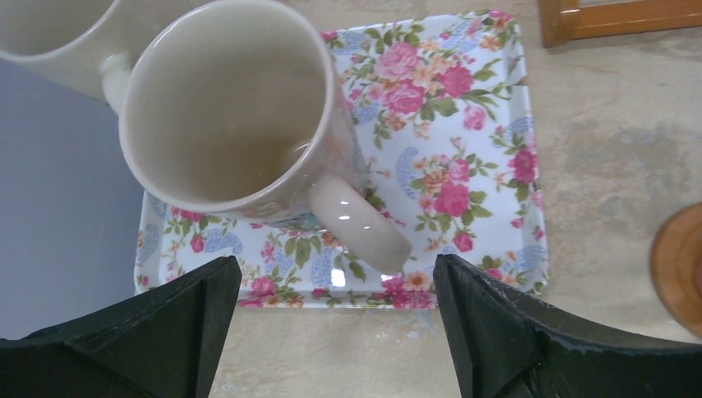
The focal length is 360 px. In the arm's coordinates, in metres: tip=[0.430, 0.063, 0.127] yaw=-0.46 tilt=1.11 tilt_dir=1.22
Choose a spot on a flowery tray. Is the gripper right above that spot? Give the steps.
Flowery tray: at (432, 70)
Spot straight below the gripper: (376, 277)
Gap right in the image ≈ 0.046 m
Gap up in the image ≈ 0.155 m
Image right, in the arm's axes = (cos(yaw), sin(yaw)) = (cos(-0.46), sin(-0.46)) = (0.896, -0.444)
Image up, in the arm's axes = (-sin(yaw), cos(yaw)) = (0.444, 0.896)
Move = gap right * image right + gap up * image up = 0.046 * (0.896, -0.444) + 0.155 * (0.444, 0.896) = (0.110, 0.118) m
Goal = tip + move = (0.430, 0.063) + (0.110, 0.118) = (0.540, 0.181) m
Length of the move = sqrt(0.110^2 + 0.118^2) = 0.161 m
Lined up (within 0.02 m)? 0.161 >= 0.02, so no
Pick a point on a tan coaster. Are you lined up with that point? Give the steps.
Tan coaster: at (676, 254)
Spot straight below the gripper: (376, 277)
Gap right in the image ≈ 0.184 m
Gap up in the image ≈ 0.012 m
Image right, in the arm's axes = (cos(yaw), sin(yaw)) = (cos(-0.46), sin(-0.46)) = (0.896, -0.444)
Image up, in the arm's axes = (-sin(yaw), cos(yaw)) = (0.444, 0.896)
Move = gap right * image right + gap up * image up = 0.184 * (0.896, -0.444) + 0.012 * (0.444, 0.896) = (0.170, -0.071) m
Goal = tip + move = (0.430, 0.063) + (0.170, -0.071) = (0.600, -0.008) m
Length of the move = sqrt(0.170^2 + (-0.071)^2) = 0.184 m
Lined up (within 0.02 m)? 0.184 >= 0.02, so no
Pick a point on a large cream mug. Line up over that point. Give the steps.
Large cream mug: at (240, 143)
Spot straight below the gripper: (376, 277)
Gap right in the image ≈ -0.072 m
Gap up in the image ≈ 0.076 m
Image right, in the arm's axes = (cos(yaw), sin(yaw)) = (cos(-0.46), sin(-0.46)) = (0.896, -0.444)
Image up, in the arm's axes = (-sin(yaw), cos(yaw)) = (0.444, 0.896)
Move = gap right * image right + gap up * image up = -0.072 * (0.896, -0.444) + 0.076 * (0.444, 0.896) = (-0.031, 0.100) m
Goal = tip + move = (0.430, 0.063) + (-0.031, 0.100) = (0.399, 0.163) m
Length of the move = sqrt((-0.031)^2 + 0.100^2) = 0.105 m
Lined up already (within 0.02 m)? 0.105 >= 0.02, so no
